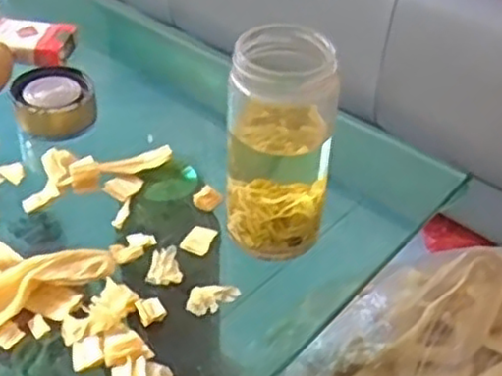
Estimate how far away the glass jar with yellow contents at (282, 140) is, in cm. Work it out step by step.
Edge pixels: (287, 24), (276, 259)
Physical span ≈ 15.7 cm
Span in pixels = √((287 - 276)² + (259 - 24)²) = 235 px
Focal length ≈ 700 px
Depth = focal length · physical span / span in pixels = 700 · 15.7 / 235 = 46.8 cm
